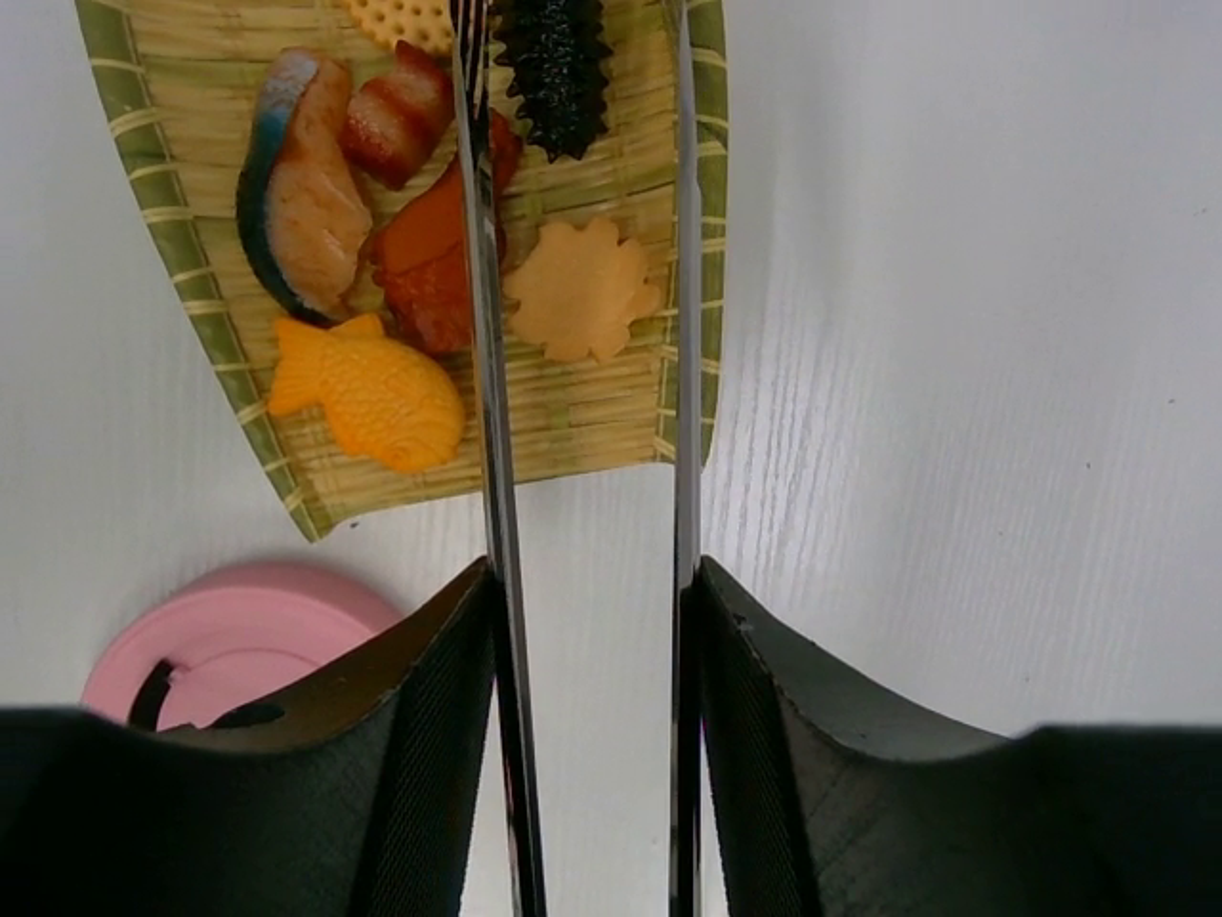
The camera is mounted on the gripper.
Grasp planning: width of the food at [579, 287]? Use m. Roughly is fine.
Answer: About 0.04 m across.
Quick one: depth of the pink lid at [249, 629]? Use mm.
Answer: Close to 244 mm.
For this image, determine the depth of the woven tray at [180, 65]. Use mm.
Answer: Roughly 206 mm.
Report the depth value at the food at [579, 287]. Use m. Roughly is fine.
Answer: Somewhere near 0.21 m.
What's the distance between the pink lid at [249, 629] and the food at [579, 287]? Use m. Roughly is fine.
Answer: I get 0.15 m.
